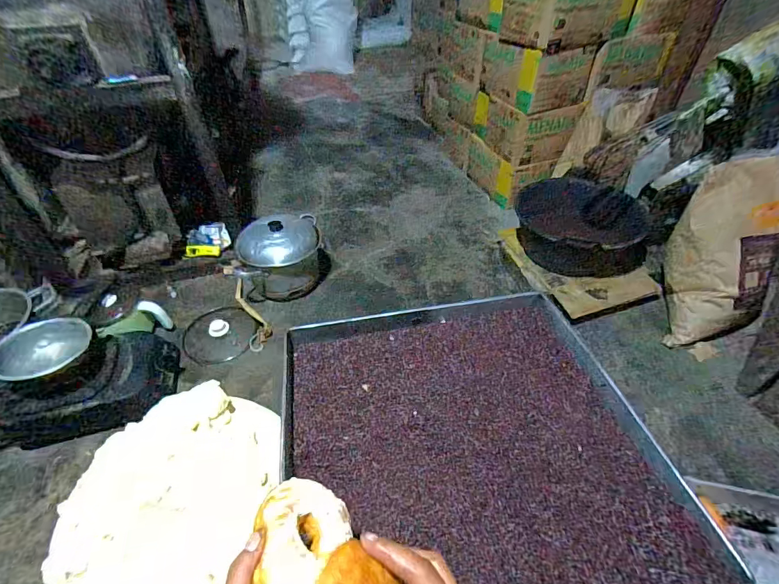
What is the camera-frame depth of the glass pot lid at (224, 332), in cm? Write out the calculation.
Edges: (183, 334), (256, 334)
Physical size across the view ≈ 22.4 cm
Apparent size = 256 - 183 = 73 px
Focal length ≈ 390 px
Distance = focal length * physical size / apparent size = 390 * 22.4 / 73 = 119.7 cm
